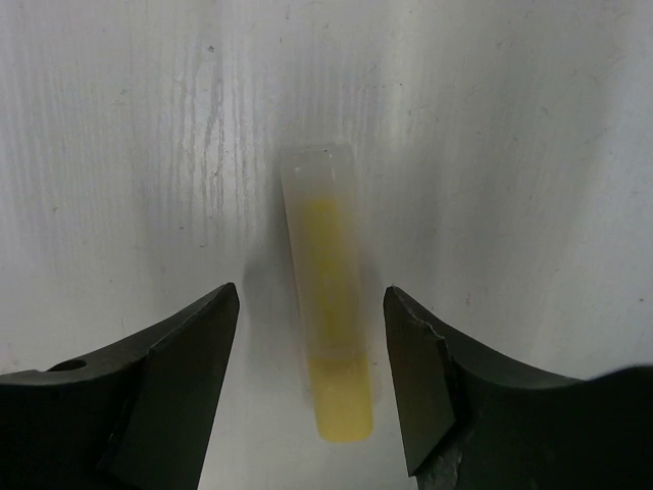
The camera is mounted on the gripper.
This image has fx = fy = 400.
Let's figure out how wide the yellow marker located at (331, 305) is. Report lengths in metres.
Looks like 0.023 m.

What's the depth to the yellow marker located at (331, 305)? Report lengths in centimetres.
I'd say 14.5 cm.

